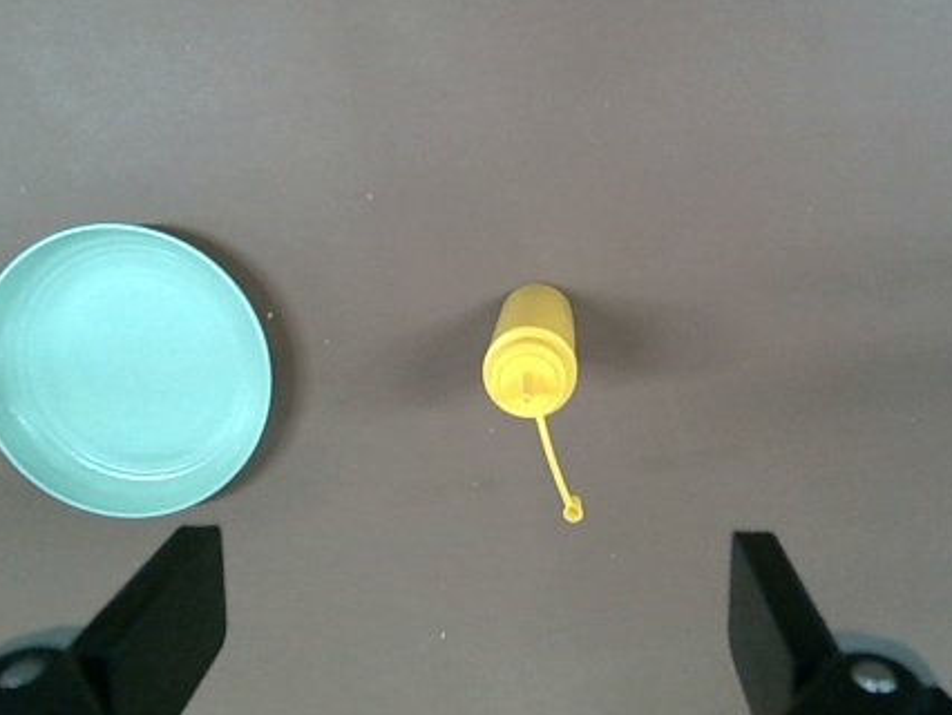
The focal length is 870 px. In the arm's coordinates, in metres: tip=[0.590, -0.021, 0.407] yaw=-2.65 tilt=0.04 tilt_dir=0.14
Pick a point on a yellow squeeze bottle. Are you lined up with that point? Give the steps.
Yellow squeeze bottle: at (535, 349)
Spot straight below the gripper: (542, 262)
Offset right in the image ≈ 0.000 m
Offset up in the image ≈ -0.024 m
Image right, in the arm's axes = (cos(yaw), sin(yaw)) = (cos(-2.65), sin(-2.65)) = (-0.882, -0.472)
Image up, in the arm's axes = (-sin(yaw), cos(yaw)) = (0.472, -0.882)
Move = offset right × image right + offset up × image up = 0.000 × (-0.882, -0.472) + (-0.024) × (0.472, -0.882) = (-0.011, 0.021) m
New position = tip + move = (0.590, -0.021) + (-0.011, 0.021) = (0.579, 0.000) m
Distance to move = √((-0.011)² + 0.021²) = 0.024 m
Lined up (within 0.02 m)? 0.024 ≥ 0.02, so no
